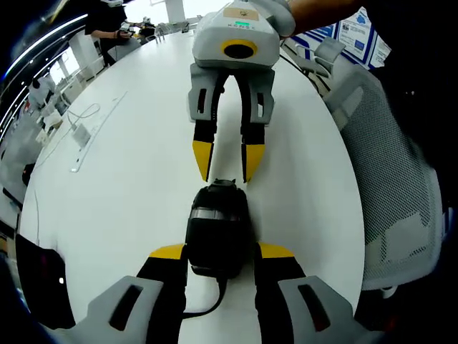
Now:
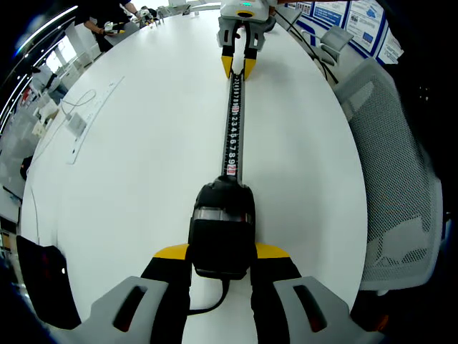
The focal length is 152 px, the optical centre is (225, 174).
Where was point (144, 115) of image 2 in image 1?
[146, 128]
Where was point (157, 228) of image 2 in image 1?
[157, 232]
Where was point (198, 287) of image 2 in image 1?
[195, 289]
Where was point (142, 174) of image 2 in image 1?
[144, 182]
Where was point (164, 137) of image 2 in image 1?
[166, 149]
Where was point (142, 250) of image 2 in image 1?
[142, 253]
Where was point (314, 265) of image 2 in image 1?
[313, 267]
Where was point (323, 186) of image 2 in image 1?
[318, 190]
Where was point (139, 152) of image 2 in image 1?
[142, 162]
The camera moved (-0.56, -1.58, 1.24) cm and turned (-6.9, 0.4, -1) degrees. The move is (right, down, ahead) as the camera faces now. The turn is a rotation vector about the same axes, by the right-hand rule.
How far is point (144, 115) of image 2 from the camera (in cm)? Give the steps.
Same point in image 1: (146, 128)
Lens distortion: too large to triangulate
Depth by eye ≈ 24.5 cm
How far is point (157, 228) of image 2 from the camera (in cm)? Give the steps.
Same point in image 1: (157, 232)
Lens distortion: too large to triangulate
Depth by eye ≈ 17.4 cm
